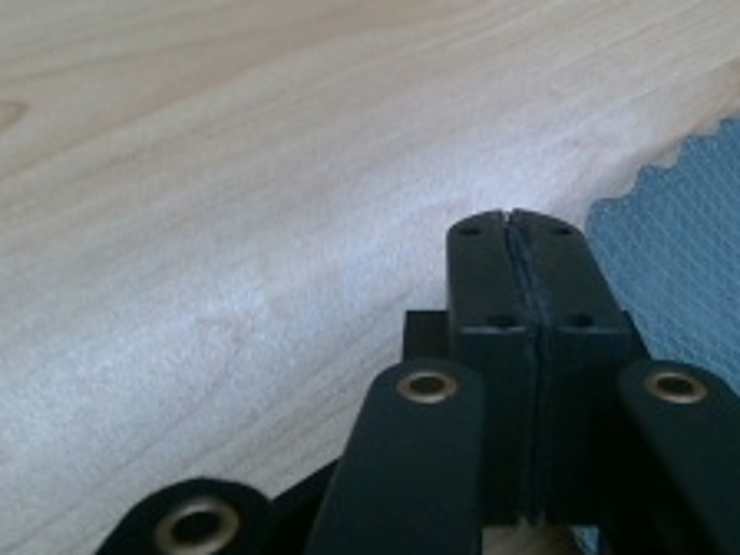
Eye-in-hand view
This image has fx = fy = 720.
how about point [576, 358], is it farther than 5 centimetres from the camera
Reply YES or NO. YES
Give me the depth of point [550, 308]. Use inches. 3.3 inches
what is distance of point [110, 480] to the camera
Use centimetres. 12.4 centimetres
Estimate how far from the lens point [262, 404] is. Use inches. 5.1 inches
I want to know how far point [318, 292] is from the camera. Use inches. 5.5 inches
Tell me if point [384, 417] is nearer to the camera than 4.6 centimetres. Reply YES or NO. NO
